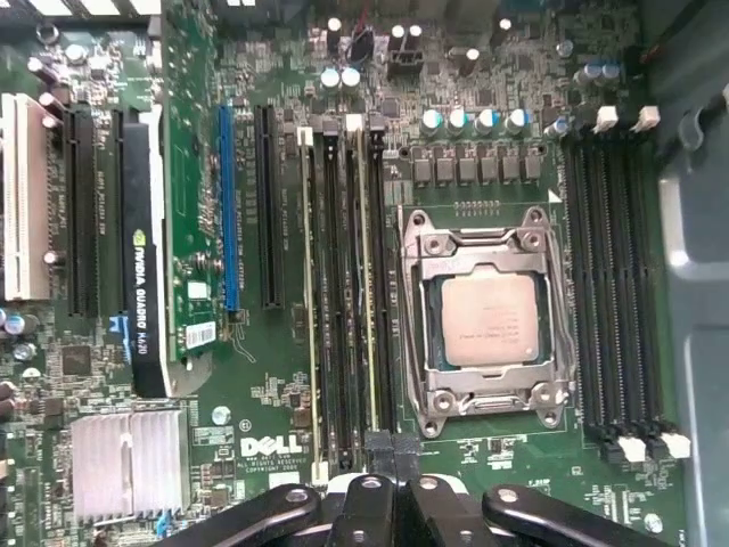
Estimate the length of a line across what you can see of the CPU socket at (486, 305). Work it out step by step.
Actual span ≈ 8.3 cm
Endpoints: (482, 230), (493, 414)
Apparent span = √((493 - 482)² + (414 - 230)²) = 184 px
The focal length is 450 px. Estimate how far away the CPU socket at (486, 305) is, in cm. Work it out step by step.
Depth = focal length × actual span / apparent span = 450 × 8.3 / 184 = 20.3 cm
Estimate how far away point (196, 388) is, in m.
0.159
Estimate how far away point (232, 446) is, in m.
0.198
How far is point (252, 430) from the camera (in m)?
0.199
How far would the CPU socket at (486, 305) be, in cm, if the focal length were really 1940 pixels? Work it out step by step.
Depth = focal length × actual span / apparent span = 1940 × 8.3 / 184 = 87.5 cm
